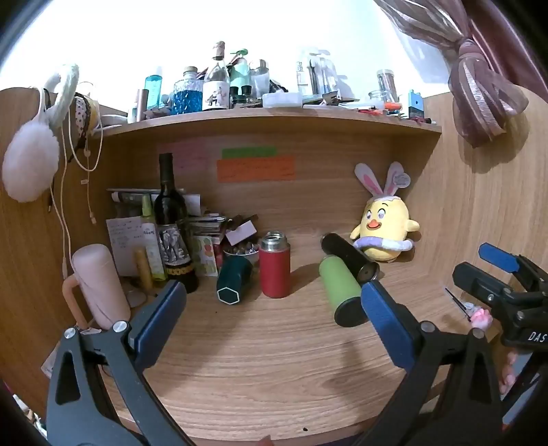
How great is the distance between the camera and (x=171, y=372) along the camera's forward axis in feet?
0.719

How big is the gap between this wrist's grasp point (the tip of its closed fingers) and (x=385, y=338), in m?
0.078

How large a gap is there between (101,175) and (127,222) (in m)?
0.131

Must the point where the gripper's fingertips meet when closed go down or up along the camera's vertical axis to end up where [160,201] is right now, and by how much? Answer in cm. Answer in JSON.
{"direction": "up", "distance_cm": 7.6}

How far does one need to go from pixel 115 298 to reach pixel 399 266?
661 millimetres

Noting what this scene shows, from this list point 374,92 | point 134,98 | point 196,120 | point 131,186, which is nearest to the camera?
point 196,120

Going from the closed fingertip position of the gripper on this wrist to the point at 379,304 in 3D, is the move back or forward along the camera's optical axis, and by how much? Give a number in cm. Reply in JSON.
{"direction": "back", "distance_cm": 4.8}

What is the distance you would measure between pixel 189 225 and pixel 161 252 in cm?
9.1

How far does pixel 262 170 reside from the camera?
0.555 m

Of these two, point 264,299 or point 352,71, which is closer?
point 264,299

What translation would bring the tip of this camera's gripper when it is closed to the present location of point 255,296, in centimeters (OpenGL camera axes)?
(-3.8, -12.0, -28.8)

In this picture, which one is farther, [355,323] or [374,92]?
[374,92]

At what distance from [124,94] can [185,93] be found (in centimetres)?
37.6

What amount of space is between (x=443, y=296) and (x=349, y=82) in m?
0.640

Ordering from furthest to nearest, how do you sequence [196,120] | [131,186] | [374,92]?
[131,186]
[374,92]
[196,120]

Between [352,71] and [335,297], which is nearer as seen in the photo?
[335,297]

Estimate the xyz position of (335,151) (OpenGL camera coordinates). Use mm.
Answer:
(174, 200, -557)

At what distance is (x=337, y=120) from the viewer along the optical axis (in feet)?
1.162

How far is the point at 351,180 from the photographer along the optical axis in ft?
1.924

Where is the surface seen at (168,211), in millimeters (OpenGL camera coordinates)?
(-204, 20, -370)

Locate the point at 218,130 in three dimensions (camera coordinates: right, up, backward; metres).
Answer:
(-0.125, 0.206, -0.427)

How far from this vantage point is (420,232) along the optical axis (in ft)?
1.544

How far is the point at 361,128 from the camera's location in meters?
0.433

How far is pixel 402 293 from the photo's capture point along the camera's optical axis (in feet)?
1.242

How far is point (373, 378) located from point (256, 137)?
57.4 cm

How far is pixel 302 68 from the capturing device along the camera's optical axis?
0.439m

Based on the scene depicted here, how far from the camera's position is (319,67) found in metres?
0.439
